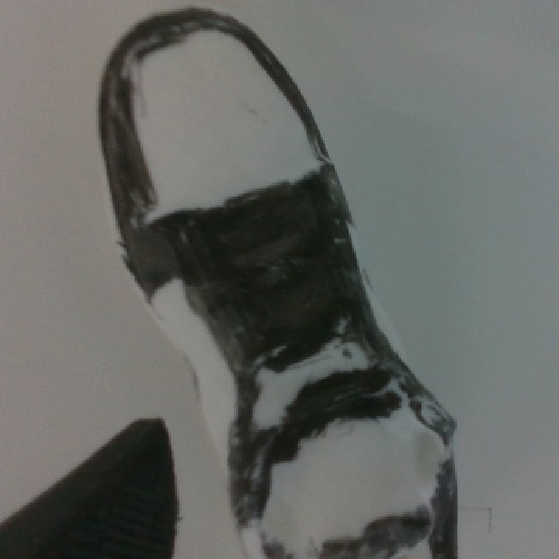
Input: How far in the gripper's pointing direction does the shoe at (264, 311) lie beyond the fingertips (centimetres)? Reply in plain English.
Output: Only counting the approach direction, the shoe at (264, 311) is forward of the fingertip plane by 2.6 centimetres.
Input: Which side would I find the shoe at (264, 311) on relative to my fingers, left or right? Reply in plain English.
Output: Relative to the gripper, the shoe at (264, 311) is on the left.
